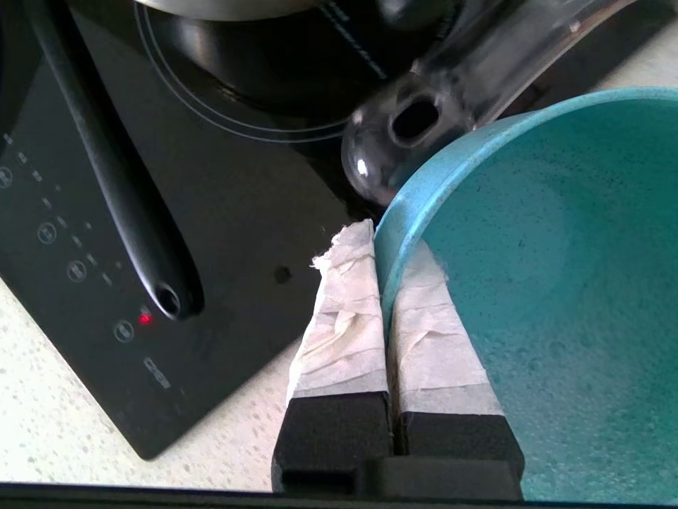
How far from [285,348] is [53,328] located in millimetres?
149

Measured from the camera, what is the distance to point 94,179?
0.277 m

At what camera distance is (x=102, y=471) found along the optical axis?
0.293 meters

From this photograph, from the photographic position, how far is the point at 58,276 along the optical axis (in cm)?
28.3

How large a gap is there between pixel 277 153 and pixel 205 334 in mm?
115

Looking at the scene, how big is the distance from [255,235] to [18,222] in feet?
0.513

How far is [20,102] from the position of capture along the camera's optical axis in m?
0.279

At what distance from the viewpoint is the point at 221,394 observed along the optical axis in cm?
27.4

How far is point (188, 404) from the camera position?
10.84 inches

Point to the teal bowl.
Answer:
[583,283]

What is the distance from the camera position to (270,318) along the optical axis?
0.883 ft

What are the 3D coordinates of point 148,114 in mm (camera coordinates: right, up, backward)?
(-111, 81, -265)

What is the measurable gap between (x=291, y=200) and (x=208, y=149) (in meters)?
0.057

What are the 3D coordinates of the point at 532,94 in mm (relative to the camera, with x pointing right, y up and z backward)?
(100, 83, -238)

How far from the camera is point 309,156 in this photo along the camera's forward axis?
0.256 meters

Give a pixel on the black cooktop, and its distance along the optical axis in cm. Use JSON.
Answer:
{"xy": [89, 232], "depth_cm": 28.1}
